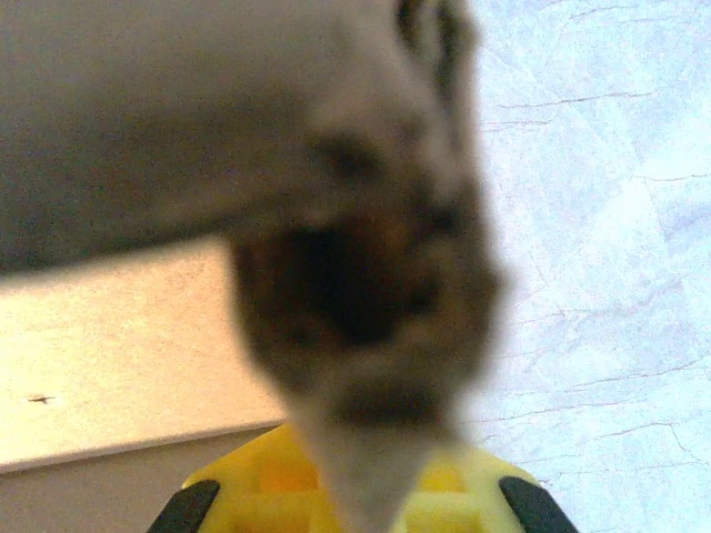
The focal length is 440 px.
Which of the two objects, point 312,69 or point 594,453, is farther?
point 594,453

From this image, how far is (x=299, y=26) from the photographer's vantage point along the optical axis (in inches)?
5.56

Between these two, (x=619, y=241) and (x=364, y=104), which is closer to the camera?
(x=364, y=104)

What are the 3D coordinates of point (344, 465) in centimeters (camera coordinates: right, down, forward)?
(-0.1, 3.1, 6.8)

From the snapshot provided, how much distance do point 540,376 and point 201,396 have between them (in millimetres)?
136

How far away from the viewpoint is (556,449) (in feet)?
0.619

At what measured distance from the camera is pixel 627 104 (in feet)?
0.553

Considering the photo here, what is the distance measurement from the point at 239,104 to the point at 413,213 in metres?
0.068

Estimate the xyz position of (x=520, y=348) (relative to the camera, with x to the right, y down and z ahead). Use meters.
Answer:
(0.070, 0.033, 0.178)

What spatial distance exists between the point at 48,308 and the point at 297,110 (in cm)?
10.8

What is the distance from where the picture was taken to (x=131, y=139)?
0.139 metres

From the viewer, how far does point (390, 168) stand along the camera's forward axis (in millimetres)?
151

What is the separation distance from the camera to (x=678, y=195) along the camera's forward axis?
178mm

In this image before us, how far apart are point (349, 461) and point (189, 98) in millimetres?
122

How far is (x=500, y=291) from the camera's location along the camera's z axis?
172 mm

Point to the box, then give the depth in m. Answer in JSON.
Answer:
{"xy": [122, 366], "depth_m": 0.154}

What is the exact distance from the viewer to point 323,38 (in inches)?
5.63

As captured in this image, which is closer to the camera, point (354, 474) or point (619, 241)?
point (354, 474)
